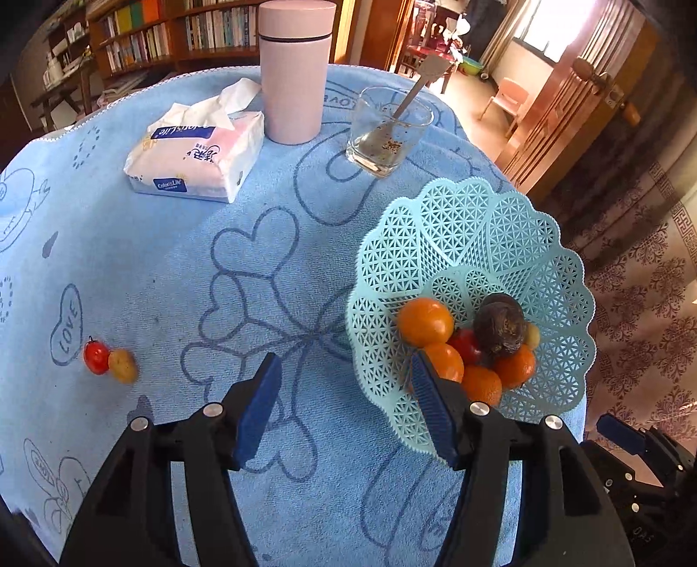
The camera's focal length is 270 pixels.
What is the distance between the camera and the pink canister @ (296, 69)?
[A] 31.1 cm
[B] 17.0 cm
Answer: B
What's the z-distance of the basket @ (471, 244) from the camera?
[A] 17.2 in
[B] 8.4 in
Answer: B
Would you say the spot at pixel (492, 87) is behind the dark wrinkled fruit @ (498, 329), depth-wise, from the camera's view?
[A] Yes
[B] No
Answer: A
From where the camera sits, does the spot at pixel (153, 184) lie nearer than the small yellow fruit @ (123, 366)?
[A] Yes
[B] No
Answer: B
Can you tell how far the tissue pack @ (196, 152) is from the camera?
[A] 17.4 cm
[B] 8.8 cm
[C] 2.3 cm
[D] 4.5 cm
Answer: A
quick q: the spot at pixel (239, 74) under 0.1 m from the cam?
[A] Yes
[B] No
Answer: B
